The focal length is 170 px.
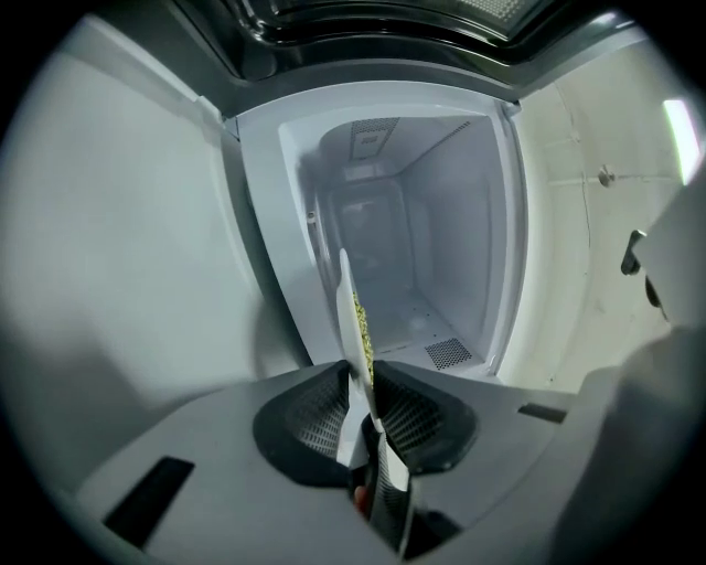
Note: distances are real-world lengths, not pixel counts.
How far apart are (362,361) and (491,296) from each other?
167 millimetres

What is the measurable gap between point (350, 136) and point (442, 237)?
20.4 centimetres

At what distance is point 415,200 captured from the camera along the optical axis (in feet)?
1.018

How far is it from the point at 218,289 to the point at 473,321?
274 millimetres

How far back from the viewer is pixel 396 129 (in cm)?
16.1

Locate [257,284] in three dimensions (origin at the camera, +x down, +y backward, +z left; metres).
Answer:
(0.002, -0.123, 0.078)

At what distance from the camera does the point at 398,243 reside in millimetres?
378

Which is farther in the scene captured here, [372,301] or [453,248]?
[372,301]

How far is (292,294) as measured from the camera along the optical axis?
12.5 centimetres

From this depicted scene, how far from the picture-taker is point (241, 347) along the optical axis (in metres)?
0.088

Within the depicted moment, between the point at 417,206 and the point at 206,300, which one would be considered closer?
the point at 206,300

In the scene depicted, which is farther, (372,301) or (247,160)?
(372,301)

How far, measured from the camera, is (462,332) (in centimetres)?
22.8

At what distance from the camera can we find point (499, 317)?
153 millimetres

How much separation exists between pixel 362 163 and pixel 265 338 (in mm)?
320

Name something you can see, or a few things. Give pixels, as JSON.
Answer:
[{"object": "plate", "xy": [352, 321]}]

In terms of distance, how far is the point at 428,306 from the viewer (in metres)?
0.328

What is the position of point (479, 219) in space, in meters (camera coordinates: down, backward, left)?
(-0.069, -0.152, -0.136)
